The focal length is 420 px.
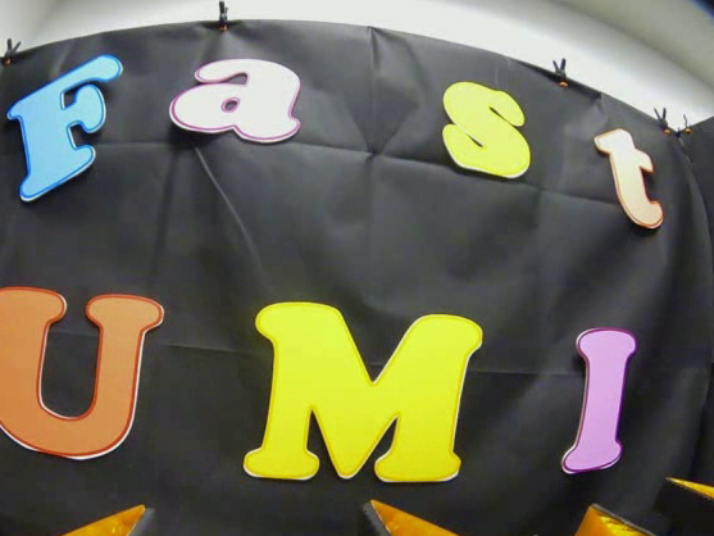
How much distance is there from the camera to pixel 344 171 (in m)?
0.567

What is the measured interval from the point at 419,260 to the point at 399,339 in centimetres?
12.5

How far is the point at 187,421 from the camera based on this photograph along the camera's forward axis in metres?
0.449

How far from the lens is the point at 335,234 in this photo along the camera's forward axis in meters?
0.542

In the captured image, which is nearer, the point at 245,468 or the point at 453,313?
the point at 245,468

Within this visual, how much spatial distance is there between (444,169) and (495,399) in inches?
15.08

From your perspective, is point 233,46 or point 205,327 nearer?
point 205,327

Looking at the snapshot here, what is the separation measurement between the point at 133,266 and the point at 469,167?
51.8cm

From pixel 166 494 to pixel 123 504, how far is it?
2.78 inches

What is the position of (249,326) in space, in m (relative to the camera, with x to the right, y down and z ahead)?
(-0.134, 0.082, 0.492)

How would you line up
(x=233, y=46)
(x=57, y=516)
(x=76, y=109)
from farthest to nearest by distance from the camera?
(x=233, y=46), (x=76, y=109), (x=57, y=516)

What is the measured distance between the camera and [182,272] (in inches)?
19.28

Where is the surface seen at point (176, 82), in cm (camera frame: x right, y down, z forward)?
(-26.6, -36.4, 56.4)

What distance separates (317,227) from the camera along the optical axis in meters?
0.539

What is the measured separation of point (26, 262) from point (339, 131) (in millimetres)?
504

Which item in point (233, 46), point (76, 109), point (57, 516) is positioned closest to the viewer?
point (57, 516)

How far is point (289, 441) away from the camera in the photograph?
0.467 meters

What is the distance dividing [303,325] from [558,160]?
0.562 meters

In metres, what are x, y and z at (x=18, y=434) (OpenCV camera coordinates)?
(-0.464, 0.246, 0.374)

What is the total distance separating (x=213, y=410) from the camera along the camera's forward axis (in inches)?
18.11

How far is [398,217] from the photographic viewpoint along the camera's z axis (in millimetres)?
568

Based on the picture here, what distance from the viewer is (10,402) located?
38.1cm

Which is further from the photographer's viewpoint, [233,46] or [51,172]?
[233,46]
